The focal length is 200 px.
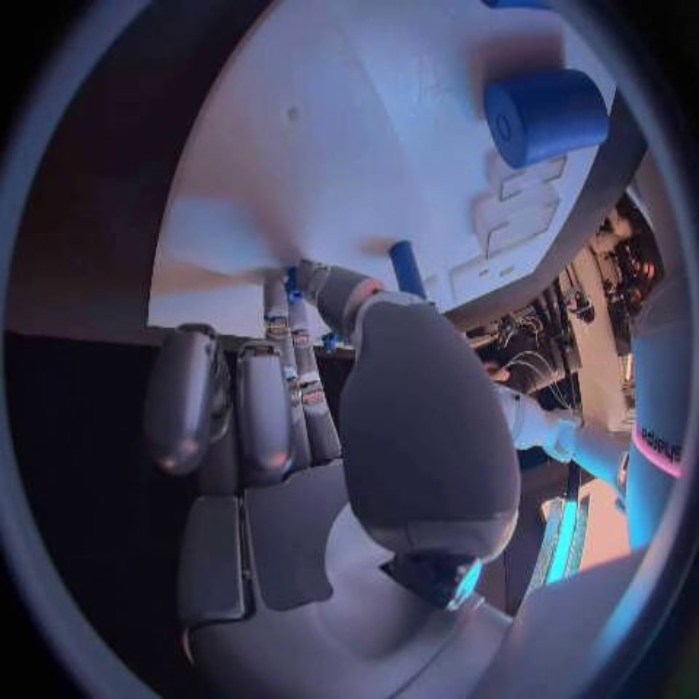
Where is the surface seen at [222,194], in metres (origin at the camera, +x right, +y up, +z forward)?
(-0.057, 0.057, 0.069)

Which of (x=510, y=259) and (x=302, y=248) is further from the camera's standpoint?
(x=510, y=259)

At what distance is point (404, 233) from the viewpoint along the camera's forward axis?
127 millimetres

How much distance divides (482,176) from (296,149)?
4.39 inches

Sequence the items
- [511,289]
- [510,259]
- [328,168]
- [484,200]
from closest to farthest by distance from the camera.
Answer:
[328,168]
[484,200]
[510,259]
[511,289]

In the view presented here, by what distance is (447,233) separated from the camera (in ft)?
0.44

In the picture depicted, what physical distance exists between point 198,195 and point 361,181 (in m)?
0.08

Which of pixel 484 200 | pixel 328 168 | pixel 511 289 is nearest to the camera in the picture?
pixel 328 168

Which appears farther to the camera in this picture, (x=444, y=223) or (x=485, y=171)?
(x=444, y=223)

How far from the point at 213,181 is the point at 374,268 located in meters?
0.13

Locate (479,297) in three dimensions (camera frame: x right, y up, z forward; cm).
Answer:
(25.8, 7.8, 31.9)

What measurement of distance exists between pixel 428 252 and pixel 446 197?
54 millimetres

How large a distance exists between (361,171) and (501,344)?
1658mm

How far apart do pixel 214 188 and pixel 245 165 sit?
0.02m

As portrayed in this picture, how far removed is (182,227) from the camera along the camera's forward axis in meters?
0.07

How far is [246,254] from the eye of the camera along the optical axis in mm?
107

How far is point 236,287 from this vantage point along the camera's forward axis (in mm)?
133

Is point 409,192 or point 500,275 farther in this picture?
point 500,275

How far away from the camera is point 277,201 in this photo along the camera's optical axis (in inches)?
3.27

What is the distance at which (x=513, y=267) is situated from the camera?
0.672 ft

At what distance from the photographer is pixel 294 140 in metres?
0.06

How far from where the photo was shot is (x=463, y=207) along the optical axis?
0.365 ft

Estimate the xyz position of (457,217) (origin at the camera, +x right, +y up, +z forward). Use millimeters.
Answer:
(84, 79, 120)
